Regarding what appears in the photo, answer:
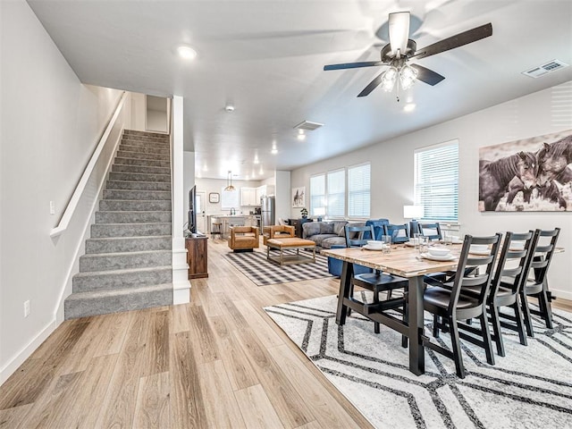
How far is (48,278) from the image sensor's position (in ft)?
7.92

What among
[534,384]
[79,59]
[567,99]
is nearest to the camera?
[534,384]

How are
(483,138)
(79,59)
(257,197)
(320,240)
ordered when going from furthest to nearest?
(257,197)
(320,240)
(483,138)
(79,59)

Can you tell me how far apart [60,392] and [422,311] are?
2.44m

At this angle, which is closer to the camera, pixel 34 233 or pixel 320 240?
pixel 34 233

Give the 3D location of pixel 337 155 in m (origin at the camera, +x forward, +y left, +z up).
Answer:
(7.44, -1.45, 1.68)

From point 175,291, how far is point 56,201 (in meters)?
1.52

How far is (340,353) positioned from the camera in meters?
2.11

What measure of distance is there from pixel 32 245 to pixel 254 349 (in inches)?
78.0

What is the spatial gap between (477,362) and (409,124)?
3981mm

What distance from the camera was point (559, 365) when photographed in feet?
6.28

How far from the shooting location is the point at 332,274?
178 inches

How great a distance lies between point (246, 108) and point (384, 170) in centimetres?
350

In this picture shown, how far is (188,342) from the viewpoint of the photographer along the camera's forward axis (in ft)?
7.48

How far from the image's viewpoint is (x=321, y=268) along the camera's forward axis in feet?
16.5

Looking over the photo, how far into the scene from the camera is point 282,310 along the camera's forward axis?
2.98 metres

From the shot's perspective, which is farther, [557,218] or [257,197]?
[257,197]

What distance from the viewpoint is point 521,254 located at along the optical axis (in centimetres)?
208

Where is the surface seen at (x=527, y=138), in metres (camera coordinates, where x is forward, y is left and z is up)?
(3.58, -3.28, 1.03)

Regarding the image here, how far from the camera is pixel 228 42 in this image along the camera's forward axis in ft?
7.84

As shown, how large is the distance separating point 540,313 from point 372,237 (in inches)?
67.8

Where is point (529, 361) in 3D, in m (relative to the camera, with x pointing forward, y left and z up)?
(1.97, -1.82, -1.10)

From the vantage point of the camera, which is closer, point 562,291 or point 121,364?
point 121,364
